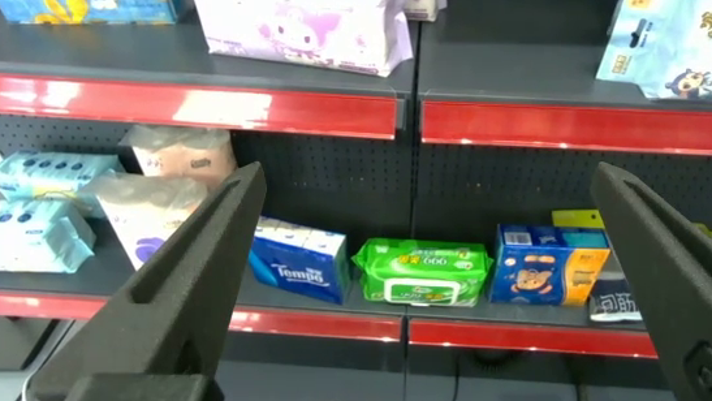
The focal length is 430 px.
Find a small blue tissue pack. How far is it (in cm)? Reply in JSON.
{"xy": [39, 235], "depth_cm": 64.8}
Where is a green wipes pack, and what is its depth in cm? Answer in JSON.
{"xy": [421, 272], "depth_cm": 62.3}
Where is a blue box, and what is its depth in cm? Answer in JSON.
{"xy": [297, 253], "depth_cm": 59.2}
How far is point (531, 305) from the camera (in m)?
0.69
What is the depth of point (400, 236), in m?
0.81
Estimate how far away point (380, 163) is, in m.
0.77
